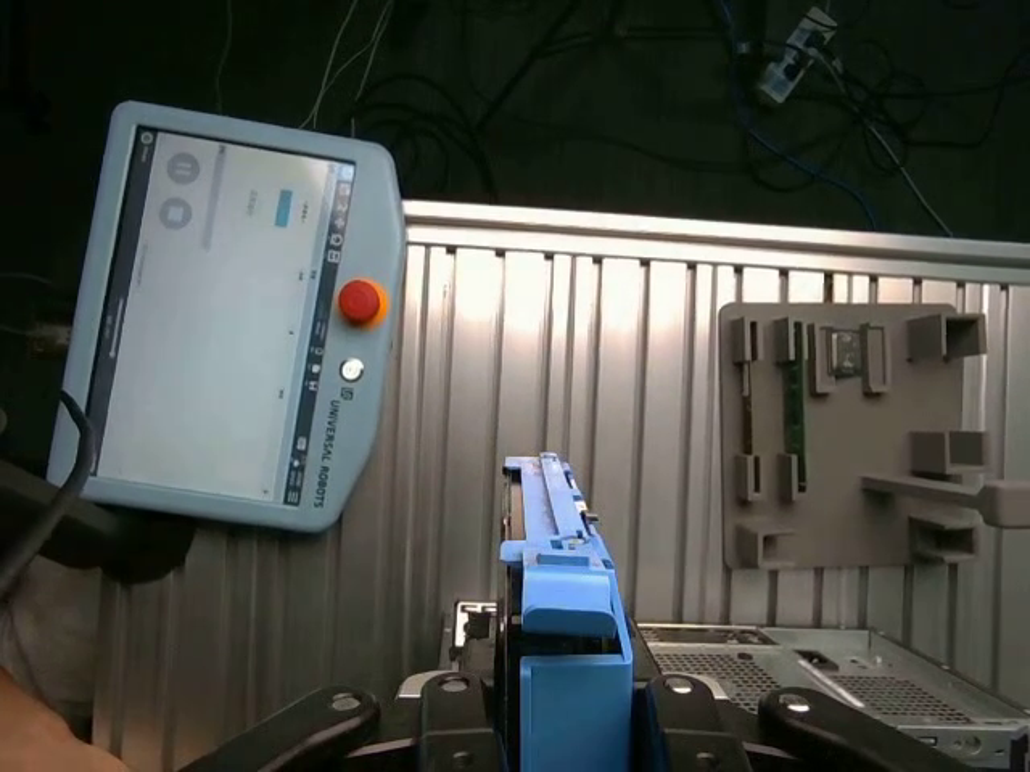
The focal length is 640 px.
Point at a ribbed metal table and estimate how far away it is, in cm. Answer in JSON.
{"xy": [531, 320], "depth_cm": 51.5}
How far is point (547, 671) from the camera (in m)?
0.110
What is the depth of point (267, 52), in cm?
133.1
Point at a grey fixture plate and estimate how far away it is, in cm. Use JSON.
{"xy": [844, 435], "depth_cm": 52.1}
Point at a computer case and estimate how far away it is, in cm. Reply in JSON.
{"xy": [811, 666], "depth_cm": 42.8}
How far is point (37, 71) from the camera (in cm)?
131.1
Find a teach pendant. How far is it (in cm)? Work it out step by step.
Pixel: (227, 314)
Opposite edges: (201, 518), (268, 125)
Apparent size = √((268 - 201)² + (518 - 125)²) = 399 px
Real size ≈ 29.6 cm
Depth = focal length × real size / apparent size = 640 × 29.6 / 399 = 47.5 cm
